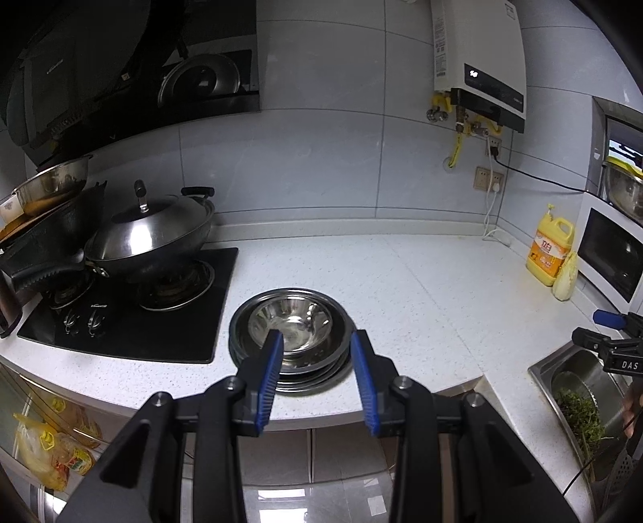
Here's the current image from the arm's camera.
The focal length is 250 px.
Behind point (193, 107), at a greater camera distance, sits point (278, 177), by eight inches.
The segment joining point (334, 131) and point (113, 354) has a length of thirty inches.
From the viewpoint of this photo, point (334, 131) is twenty-four inches away.
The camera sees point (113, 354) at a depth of thirteen inches.
